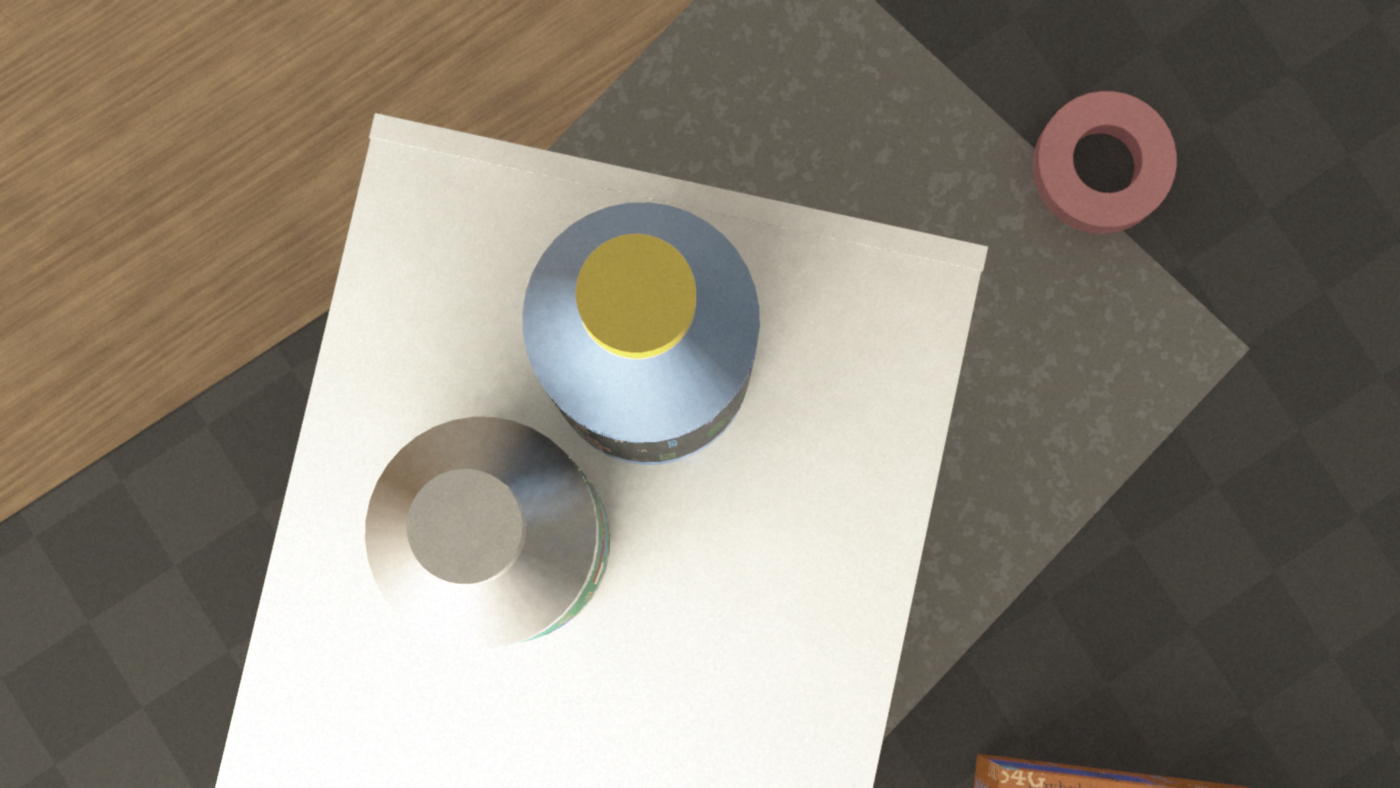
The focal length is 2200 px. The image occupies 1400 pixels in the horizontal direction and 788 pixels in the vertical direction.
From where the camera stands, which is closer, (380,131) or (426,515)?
(426,515)

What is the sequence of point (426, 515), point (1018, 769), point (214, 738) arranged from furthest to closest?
1. point (214, 738)
2. point (1018, 769)
3. point (426, 515)

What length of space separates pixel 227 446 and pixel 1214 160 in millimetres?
477

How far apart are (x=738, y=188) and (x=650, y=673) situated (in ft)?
1.220

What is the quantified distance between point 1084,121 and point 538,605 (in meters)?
0.497

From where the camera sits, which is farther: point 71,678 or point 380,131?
point 71,678

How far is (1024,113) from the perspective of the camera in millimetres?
1026

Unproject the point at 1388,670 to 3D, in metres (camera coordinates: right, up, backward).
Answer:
(0.314, -0.126, -1.002)

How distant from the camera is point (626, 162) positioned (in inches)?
40.30

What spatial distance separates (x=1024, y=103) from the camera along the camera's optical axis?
3.369ft

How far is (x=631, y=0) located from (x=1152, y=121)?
2.881 ft

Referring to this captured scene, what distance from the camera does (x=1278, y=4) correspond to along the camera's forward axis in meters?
1.031

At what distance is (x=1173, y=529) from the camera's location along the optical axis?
1.008m

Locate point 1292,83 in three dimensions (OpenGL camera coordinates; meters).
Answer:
(0.277, 0.145, -1.028)

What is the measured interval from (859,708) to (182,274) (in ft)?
3.973

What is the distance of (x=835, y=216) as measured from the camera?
2.346 ft

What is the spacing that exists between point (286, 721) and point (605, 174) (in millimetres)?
203

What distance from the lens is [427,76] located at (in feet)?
5.948

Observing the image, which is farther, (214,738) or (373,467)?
(214,738)

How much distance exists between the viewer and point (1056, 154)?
39.55 inches

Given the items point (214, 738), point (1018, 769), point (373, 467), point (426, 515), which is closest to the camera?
point (426, 515)

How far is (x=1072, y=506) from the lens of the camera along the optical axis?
100.8 cm

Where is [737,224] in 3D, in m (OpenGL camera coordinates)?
(0.012, 0.055, -0.715)
